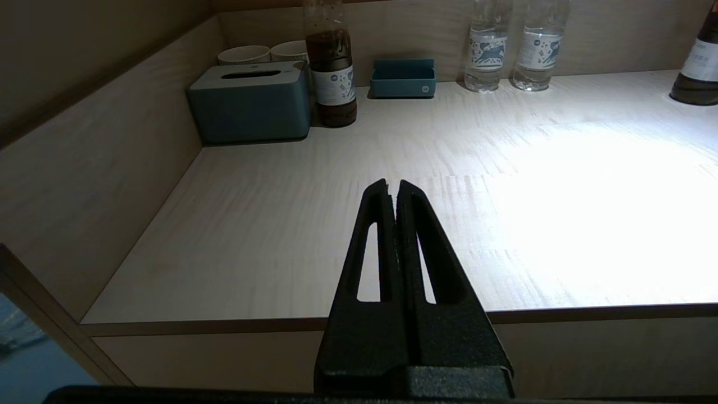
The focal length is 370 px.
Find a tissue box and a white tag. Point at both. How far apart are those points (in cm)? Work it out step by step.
Tissue box: at (248, 97), depth ≈ 51.0 cm
White tag: at (332, 83), depth ≈ 53.5 cm
Difference in the image plane ≈ 12.0 cm
Depth difference = 53.5 - 51.0 = 2.5 cm
Straight-line distance = sqrt(difference in the image plane^2 + depth difference^2) = sqrt(12.0^2 + 2.5^2) = 12.3 cm
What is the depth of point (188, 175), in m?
0.500
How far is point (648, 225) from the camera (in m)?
0.373
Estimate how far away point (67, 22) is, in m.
0.333
